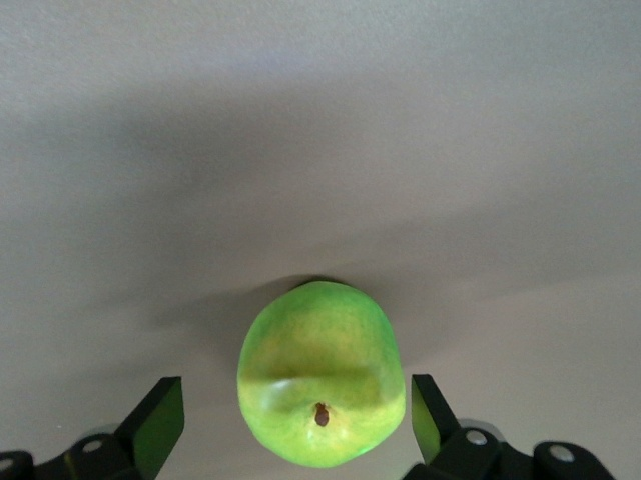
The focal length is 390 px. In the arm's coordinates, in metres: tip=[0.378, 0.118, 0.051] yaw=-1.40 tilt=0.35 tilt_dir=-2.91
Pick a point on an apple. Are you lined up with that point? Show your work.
Apple: pixel (321, 384)
Where the gripper would land: (297, 382)
Offset right in the picture ~ 0.009 m
Offset up in the picture ~ 0.006 m
Picture right, in the arm's axes = (cos(yaw), sin(yaw)) = (cos(-1.40), sin(-1.40)) = (0.170, -0.985)
Picture up, in the arm's axes = (-sin(yaw), cos(yaw)) = (0.985, 0.170)
Move = offset right * picture right + offset up * picture up = 0.009 * (0.170, -0.985) + 0.006 * (0.985, 0.170) = (0.007, -0.008) m
Target = tip + move = (0.378, 0.118) + (0.007, -0.008) = (0.385, 0.110) m
Distance to move = sqrt(0.007**2 + (-0.008)**2) = 0.011 m
Lined up (within 0.02 m)? 0.011 < 0.02, so yes
